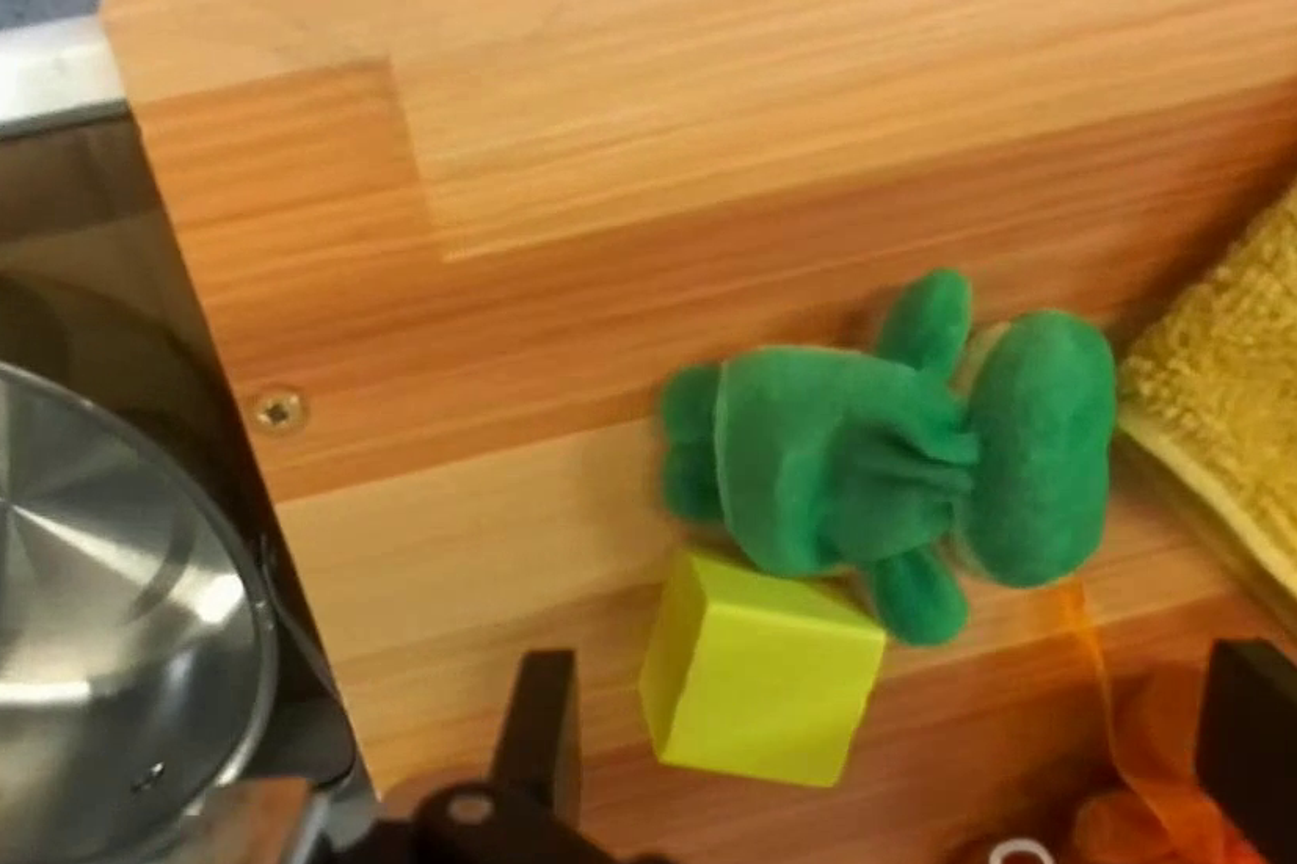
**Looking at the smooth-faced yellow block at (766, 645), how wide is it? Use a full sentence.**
The real-world width of the smooth-faced yellow block at (766, 645) is close to 3.7 centimeters.

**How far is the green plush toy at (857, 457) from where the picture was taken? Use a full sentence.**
From the lens, the green plush toy at (857, 457) is about 17.7 centimeters away.

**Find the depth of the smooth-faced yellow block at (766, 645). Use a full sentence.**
Looking through the camera, the smooth-faced yellow block at (766, 645) is about 18.1 centimeters away.

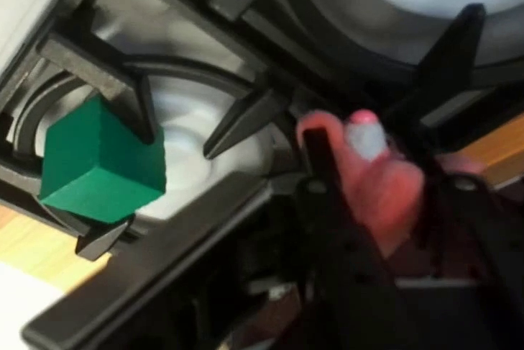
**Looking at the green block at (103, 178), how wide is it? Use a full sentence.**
The real-world width of the green block at (103, 178) is close to 4.4 centimeters.

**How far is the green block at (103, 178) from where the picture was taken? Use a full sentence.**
From the lens, the green block at (103, 178) is about 16.8 centimeters away.

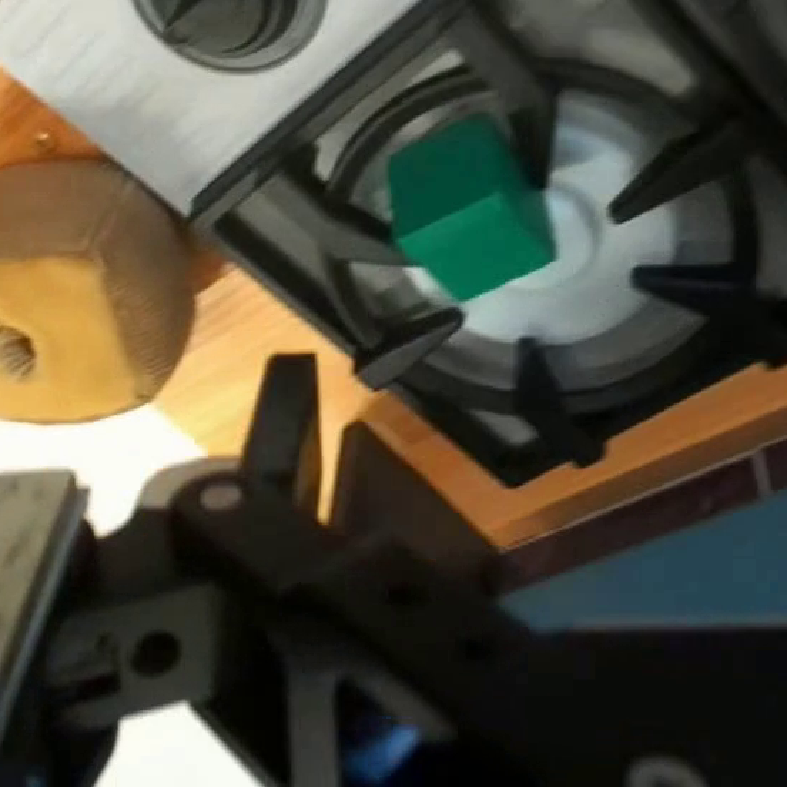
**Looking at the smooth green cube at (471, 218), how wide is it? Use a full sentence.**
The real-world width of the smooth green cube at (471, 218) is close to 3.4 centimeters.

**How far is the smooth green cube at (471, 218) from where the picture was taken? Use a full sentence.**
From the lens, the smooth green cube at (471, 218) is about 24.1 centimeters away.

